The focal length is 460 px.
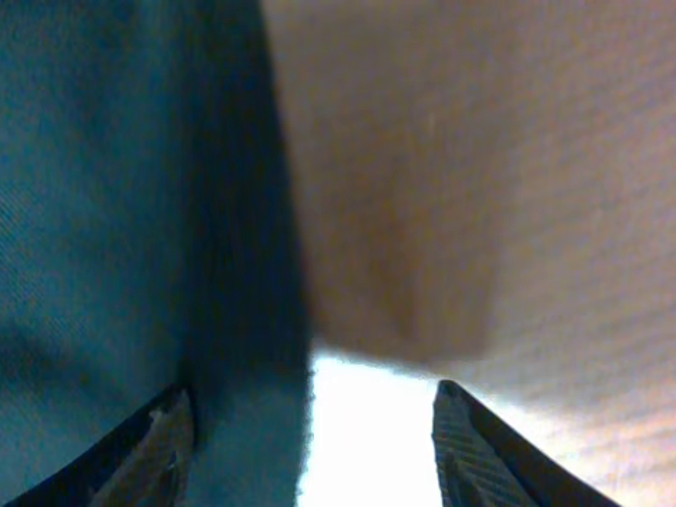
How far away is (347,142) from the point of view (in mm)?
100

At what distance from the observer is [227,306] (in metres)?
0.110

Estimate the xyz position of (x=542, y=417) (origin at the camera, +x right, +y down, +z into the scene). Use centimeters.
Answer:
(4.8, 3.8, 10.9)

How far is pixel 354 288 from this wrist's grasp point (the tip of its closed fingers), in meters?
0.030

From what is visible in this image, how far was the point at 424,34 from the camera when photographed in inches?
3.75

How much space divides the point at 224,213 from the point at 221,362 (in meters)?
0.038

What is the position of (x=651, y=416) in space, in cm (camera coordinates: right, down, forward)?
(7.1, 3.7, 10.7)

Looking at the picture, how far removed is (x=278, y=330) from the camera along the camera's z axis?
11.0 centimetres

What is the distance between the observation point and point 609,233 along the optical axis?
0.100 m

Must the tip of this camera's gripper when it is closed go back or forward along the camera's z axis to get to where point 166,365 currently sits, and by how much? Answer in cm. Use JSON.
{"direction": "forward", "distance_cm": 1.8}

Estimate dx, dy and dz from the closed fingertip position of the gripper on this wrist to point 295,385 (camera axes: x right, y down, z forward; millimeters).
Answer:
(-5, -2, 18)

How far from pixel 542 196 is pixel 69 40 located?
10.9cm

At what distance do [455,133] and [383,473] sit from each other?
0.274 ft

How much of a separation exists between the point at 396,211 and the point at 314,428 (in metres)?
0.058

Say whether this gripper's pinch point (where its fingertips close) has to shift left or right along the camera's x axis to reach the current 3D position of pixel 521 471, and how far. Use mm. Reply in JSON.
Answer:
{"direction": "right", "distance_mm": 31}

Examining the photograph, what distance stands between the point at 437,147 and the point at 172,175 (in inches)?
2.35

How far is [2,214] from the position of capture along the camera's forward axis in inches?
4.14

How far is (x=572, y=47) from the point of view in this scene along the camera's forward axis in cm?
9.4

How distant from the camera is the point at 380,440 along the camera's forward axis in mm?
113

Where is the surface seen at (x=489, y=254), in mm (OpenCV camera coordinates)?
(33, 0, 103)

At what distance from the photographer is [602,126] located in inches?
3.80

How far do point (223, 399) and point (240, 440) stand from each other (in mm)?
12
